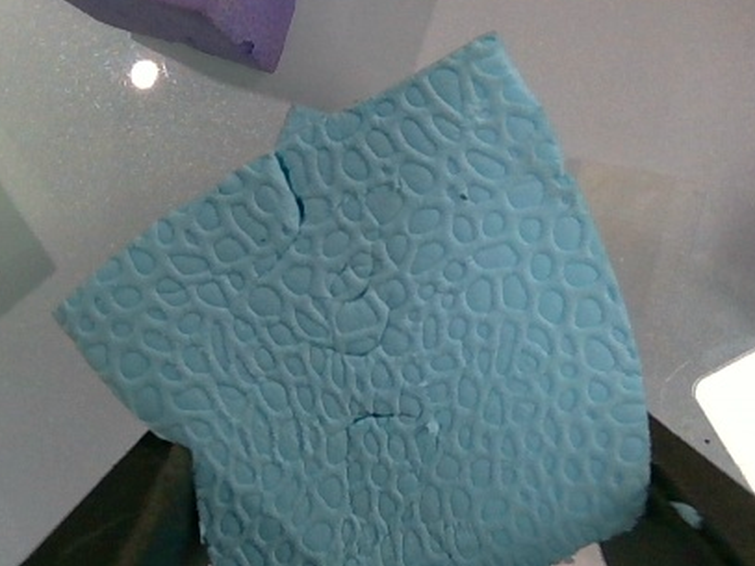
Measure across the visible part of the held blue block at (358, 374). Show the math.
Actual size ≈ 5.1 cm
Endpoints: (192, 462), (601, 246)
Size in pixels = √((601 − 192)² + (462 − 246)²) = 463 px
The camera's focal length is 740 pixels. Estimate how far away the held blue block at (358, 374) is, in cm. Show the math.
Depth = focal length × actual size ÷ size in pixels = 740 × 5.1 ÷ 463 = 8.2 cm
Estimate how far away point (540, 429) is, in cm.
8.0
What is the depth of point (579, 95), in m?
0.208
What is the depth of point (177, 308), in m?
0.083
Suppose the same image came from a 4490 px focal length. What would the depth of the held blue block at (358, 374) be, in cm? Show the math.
Depth = focal length × actual size ÷ size in pixels = 4490 × 5.1 ÷ 463 = 49.5 cm
